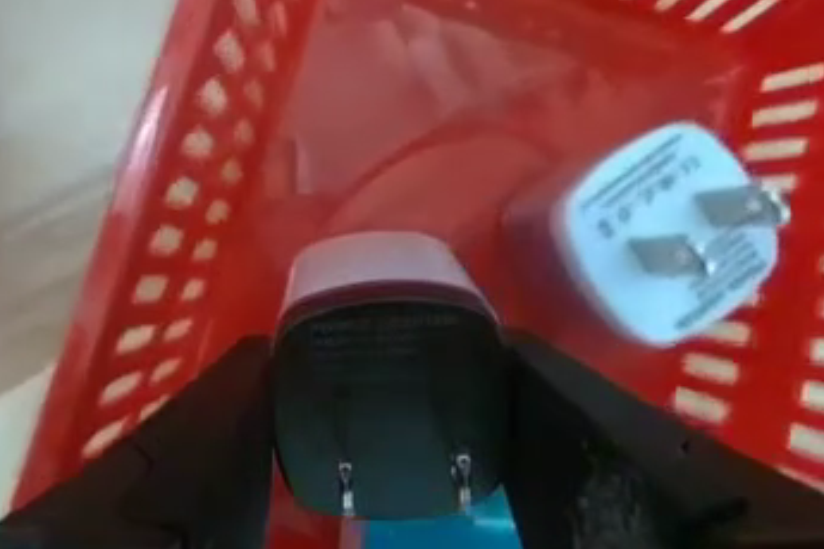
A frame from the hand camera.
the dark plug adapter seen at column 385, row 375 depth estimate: 94 mm
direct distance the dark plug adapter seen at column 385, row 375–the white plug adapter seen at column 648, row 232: 50 mm
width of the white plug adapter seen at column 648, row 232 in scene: 31 mm
